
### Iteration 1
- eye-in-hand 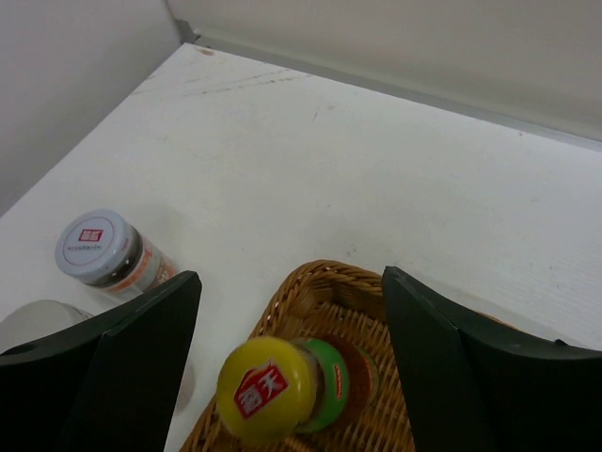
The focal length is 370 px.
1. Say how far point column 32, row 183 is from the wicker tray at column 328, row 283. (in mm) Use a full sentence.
Taking depth into account, point column 32, row 183 and the wicker tray at column 328, row 283 are 510 millimeters apart.
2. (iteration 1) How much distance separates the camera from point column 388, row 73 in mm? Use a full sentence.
The depth of point column 388, row 73 is 462 millimeters.
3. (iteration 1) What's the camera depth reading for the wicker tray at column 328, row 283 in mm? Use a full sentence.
Judging by eye, the wicker tray at column 328, row 283 is 290 millimeters from the camera.

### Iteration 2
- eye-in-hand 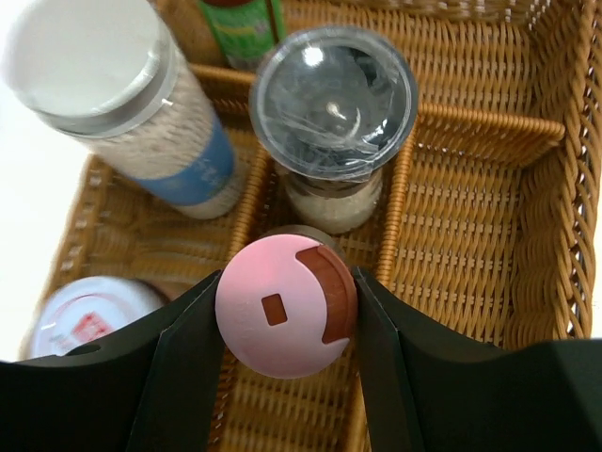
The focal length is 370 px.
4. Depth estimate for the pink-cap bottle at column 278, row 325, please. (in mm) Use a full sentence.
Relative to the camera, the pink-cap bottle at column 278, row 325 sits at a depth of 111 millimeters.

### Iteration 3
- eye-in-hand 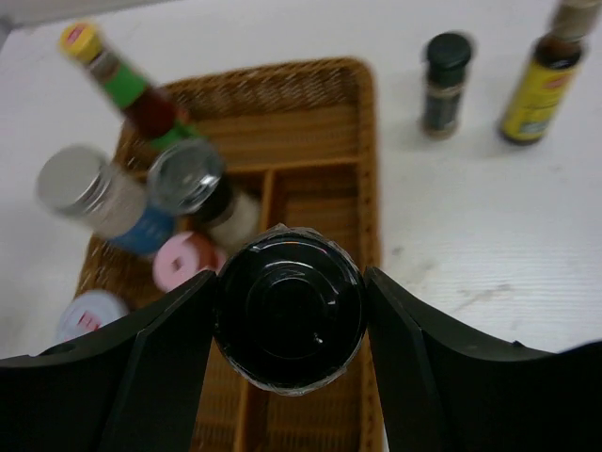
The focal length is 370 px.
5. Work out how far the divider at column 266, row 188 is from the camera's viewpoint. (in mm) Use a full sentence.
From the lens, the divider at column 266, row 188 is about 351 millimeters away.
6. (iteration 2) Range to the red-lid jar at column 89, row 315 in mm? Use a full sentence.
From the lens, the red-lid jar at column 89, row 315 is about 164 millimeters away.
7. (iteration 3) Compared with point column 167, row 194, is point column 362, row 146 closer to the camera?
No.
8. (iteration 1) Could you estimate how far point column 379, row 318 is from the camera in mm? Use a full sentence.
The picture puts point column 379, row 318 at a depth of 303 millimeters.
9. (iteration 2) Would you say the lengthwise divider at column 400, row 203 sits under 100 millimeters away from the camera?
No.
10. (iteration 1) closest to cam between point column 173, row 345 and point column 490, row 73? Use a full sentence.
Weighing point column 173, row 345 against point column 490, row 73 for camera distance, the nearer is point column 173, row 345.
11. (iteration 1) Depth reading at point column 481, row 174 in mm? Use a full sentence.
The z-distance from the camera to point column 481, row 174 is 372 millimeters.
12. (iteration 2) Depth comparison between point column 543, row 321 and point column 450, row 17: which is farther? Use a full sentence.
Of the two, point column 543, row 321 and point column 450, row 17, the farther is point column 450, row 17.
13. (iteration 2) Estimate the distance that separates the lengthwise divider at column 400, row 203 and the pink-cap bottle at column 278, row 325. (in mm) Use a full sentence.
Taking depth into account, the lengthwise divider at column 400, row 203 and the pink-cap bottle at column 278, row 325 are 124 millimeters apart.
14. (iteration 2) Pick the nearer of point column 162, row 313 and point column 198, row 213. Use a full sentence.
Of point column 162, row 313 and point column 198, row 213, the lower depth value goes to point column 162, row 313.
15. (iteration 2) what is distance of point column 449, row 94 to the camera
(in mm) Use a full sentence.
The camera is separated from point column 449, row 94 by 273 millimeters.
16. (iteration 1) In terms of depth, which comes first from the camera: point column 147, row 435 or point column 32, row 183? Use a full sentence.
In the comparison between point column 147, row 435 and point column 32, row 183, the closer to the camera is point column 147, row 435.
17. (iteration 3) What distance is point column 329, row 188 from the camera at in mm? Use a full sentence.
Along the camera's viewing axis, point column 329, row 188 is 381 millimeters out.
